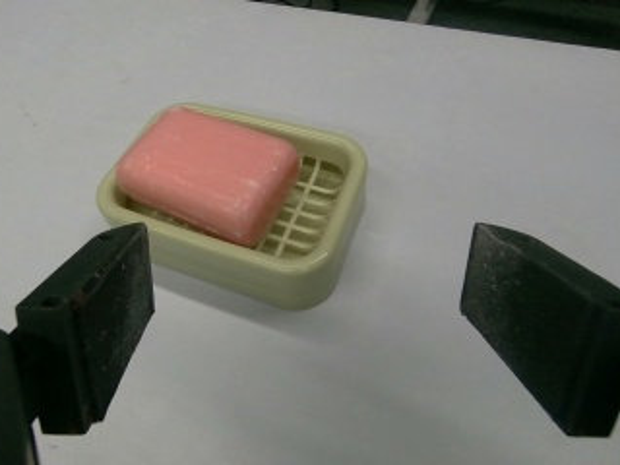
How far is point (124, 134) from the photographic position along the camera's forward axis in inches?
10.47

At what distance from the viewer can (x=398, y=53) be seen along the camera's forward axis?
0.304 m

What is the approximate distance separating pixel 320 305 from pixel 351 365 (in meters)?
0.031

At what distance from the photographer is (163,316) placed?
7.70 inches

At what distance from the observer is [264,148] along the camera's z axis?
0.632 ft

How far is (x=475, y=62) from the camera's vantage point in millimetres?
296

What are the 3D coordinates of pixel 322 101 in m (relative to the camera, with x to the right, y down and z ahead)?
(0.008, -0.086, 0.278)

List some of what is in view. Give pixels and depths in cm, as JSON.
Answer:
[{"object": "cream slotted plastic soap dish", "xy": [318, 262], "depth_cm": 17.5}]

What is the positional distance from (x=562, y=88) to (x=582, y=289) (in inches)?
10.06

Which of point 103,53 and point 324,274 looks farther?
point 103,53

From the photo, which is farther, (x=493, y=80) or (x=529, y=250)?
(x=493, y=80)

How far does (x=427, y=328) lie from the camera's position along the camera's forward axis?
19.2 cm

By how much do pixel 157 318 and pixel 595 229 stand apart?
219mm

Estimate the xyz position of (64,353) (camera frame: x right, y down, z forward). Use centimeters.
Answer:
(-3.8, 1.9, 6.3)

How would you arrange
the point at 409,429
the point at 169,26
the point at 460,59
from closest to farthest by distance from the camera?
the point at 409,429, the point at 460,59, the point at 169,26

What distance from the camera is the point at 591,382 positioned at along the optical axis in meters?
0.072

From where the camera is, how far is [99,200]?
7.65 inches

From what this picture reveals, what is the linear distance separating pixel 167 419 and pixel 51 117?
0.742ft
